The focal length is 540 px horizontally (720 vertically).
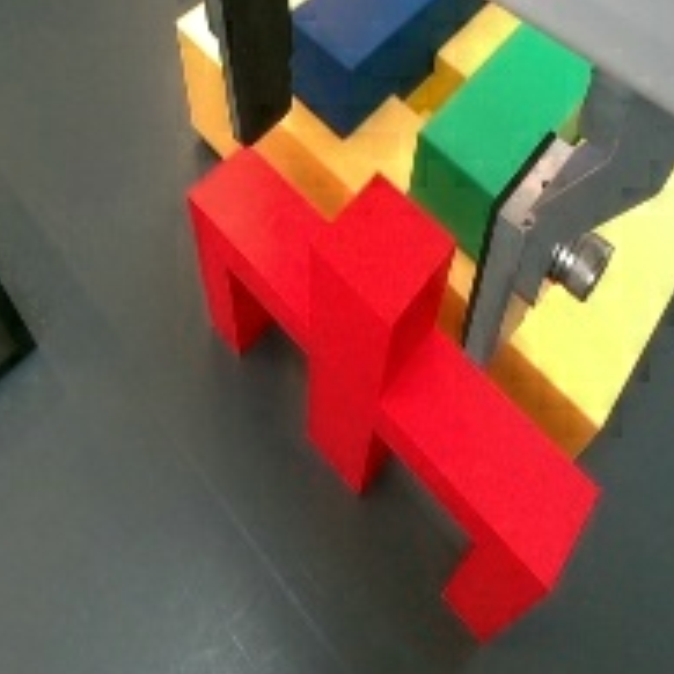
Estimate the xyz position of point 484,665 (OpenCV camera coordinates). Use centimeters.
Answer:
(5.5, 9.2, 20.3)

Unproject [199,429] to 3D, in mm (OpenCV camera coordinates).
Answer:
(-59, 30, 234)

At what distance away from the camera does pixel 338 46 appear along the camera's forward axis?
0.215 meters

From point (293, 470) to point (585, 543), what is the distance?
0.403 ft

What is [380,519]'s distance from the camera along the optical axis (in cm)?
22.3

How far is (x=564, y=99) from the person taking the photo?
210 mm

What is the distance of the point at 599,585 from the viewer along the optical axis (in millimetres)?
217

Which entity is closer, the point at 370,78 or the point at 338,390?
the point at 338,390

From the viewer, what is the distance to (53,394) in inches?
9.34

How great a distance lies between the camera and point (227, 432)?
9.24 inches

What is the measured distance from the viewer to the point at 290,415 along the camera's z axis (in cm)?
23.9

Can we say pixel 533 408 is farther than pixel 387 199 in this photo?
Yes

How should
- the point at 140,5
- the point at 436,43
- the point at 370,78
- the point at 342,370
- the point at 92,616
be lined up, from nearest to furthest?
the point at 342,370 < the point at 92,616 < the point at 370,78 < the point at 436,43 < the point at 140,5

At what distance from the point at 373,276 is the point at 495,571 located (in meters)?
0.080

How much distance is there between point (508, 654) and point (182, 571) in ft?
0.417

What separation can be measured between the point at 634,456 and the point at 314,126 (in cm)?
17.9

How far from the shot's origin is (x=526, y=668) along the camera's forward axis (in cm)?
20.4

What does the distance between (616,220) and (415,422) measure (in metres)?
0.120

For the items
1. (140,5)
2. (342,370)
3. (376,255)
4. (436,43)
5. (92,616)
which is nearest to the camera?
(376,255)

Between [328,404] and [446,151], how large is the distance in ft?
0.267

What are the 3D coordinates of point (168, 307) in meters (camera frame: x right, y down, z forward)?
(-0.080, -0.011, 0.258)

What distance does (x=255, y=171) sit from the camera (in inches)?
8.06

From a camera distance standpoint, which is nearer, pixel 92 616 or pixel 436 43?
pixel 92 616
